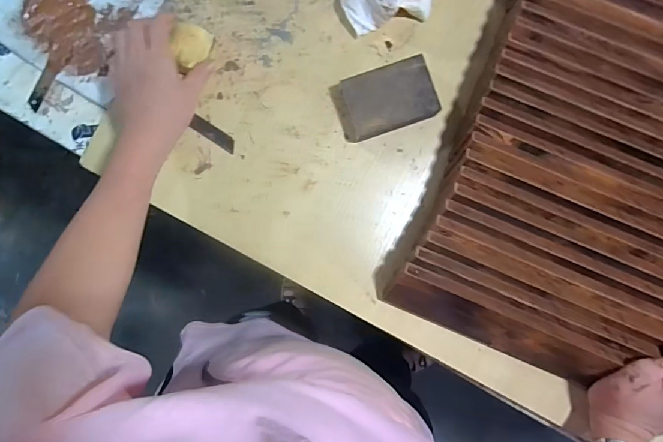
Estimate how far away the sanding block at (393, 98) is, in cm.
46.3
